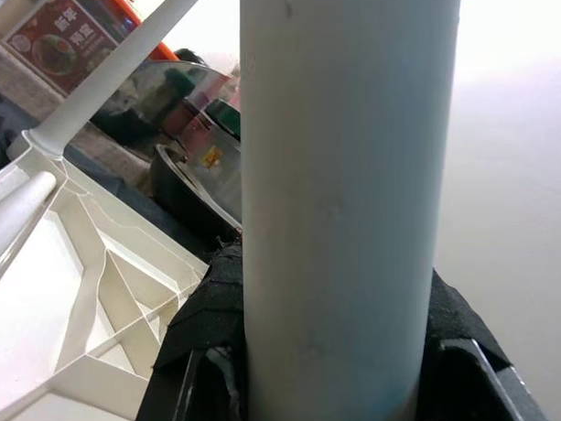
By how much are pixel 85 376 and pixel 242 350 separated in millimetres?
246

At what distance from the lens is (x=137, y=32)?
54.9 centimetres

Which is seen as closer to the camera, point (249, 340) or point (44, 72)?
point (249, 340)

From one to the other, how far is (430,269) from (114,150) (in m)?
1.048

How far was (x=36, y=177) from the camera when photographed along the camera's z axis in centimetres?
42.2

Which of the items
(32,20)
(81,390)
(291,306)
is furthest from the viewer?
(32,20)

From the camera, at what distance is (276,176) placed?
0.060 meters

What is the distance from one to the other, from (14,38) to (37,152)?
0.607m

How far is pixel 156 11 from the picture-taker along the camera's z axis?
552mm

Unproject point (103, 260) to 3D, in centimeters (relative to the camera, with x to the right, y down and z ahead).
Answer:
(-18.1, 5.1, 38.7)

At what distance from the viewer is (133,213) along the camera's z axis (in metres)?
0.540

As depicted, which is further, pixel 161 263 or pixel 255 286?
pixel 161 263

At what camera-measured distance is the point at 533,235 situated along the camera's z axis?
643 millimetres

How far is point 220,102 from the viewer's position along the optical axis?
899 millimetres

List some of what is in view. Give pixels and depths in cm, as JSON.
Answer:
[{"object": "leg", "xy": [344, 204], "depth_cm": 5.7}]

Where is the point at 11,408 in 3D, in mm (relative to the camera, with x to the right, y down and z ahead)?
(-151, 111, 213)

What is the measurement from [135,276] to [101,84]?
11.67 inches

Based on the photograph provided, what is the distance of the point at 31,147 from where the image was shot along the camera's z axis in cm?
45.7
